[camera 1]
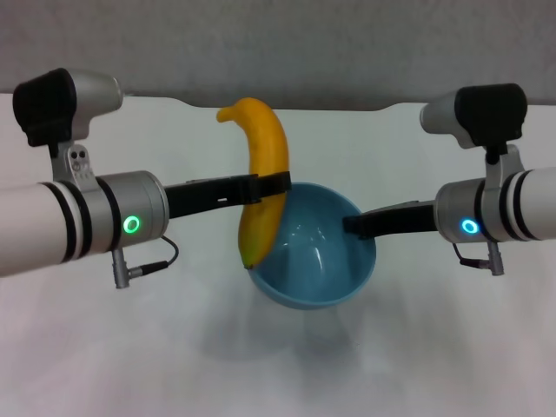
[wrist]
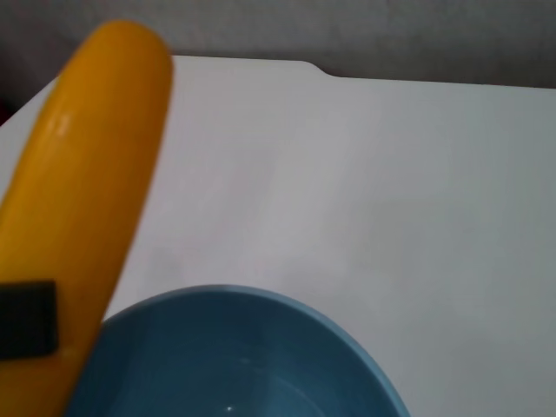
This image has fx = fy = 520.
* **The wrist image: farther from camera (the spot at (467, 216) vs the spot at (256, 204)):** the spot at (256, 204)
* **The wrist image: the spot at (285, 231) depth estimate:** 416 mm
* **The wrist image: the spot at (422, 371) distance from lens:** 303 mm
